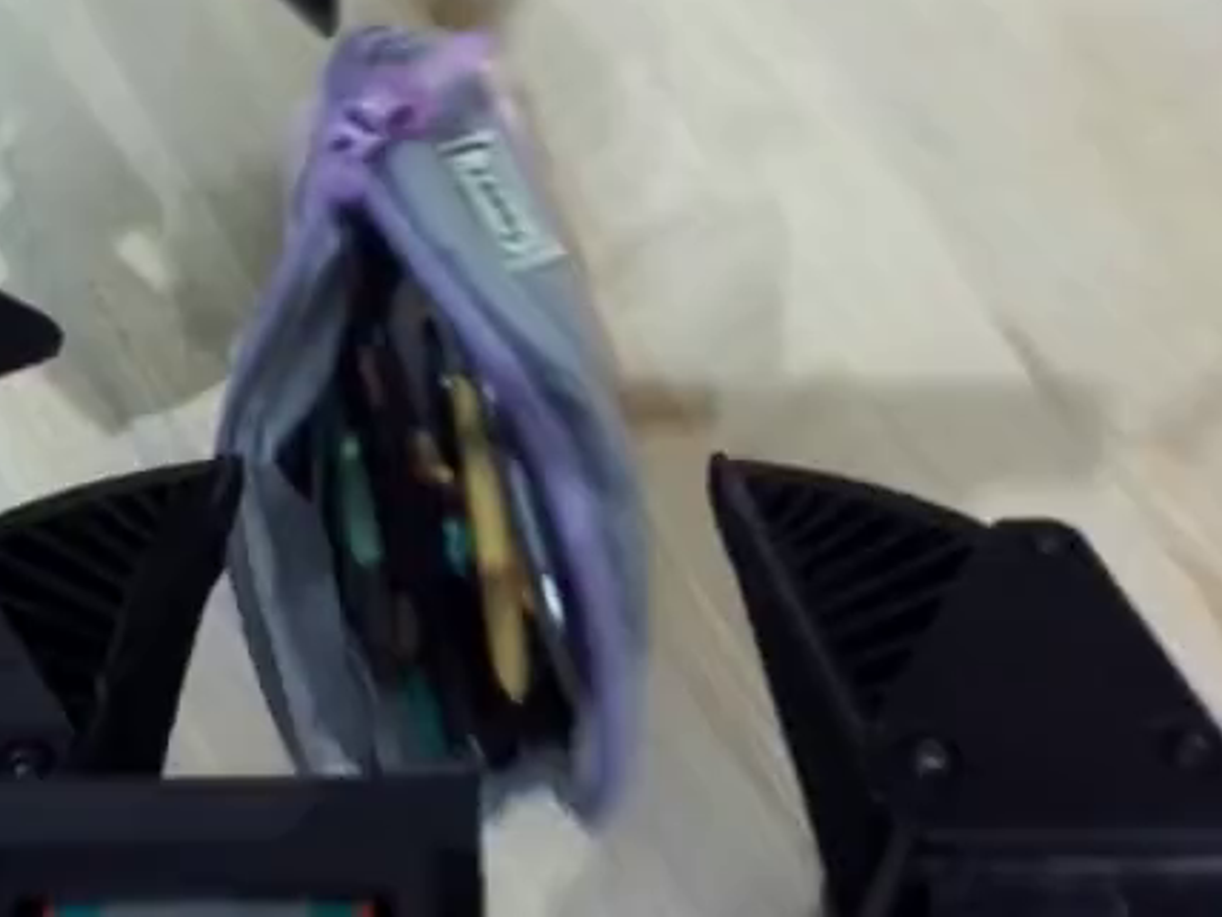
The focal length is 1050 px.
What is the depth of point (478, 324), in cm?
24.5
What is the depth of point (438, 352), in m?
0.29
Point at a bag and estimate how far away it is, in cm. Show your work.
Position in the image: (426, 255)
Endpoints: (224, 424), (620, 424)
Apparent span = 620 − 224 = 396 px
True span ≈ 9.4 cm
Depth = focal length × true span / apparent span = 1050 × 9.4 / 396 = 24.9 cm
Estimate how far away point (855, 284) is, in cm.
31.0
